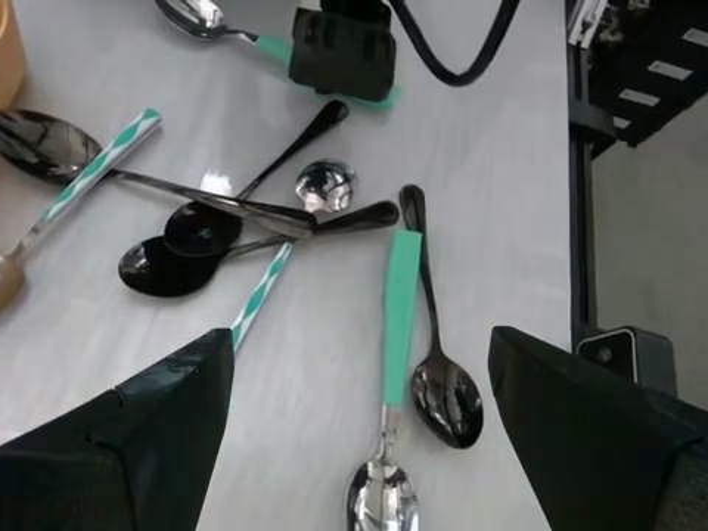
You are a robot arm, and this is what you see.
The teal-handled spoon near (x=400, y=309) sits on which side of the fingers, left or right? right
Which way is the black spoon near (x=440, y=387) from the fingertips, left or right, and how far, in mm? right by 61 mm
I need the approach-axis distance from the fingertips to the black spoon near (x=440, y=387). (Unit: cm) approx. 13.1 cm
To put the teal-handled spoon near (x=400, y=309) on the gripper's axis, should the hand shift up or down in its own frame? down
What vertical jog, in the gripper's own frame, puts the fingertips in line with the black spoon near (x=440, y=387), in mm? down by 97 mm
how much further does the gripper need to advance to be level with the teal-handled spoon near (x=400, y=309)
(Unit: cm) approx. 16.5 cm
